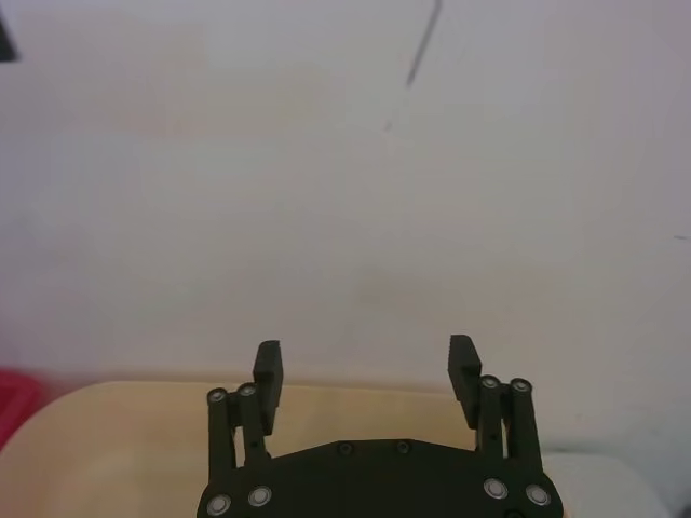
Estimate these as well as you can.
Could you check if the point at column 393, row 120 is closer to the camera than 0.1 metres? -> No
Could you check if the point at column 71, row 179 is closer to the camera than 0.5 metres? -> Yes
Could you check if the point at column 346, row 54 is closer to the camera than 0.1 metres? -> No
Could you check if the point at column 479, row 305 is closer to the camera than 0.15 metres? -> No
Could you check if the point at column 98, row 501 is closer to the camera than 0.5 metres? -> Yes
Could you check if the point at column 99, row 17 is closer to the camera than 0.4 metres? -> Yes
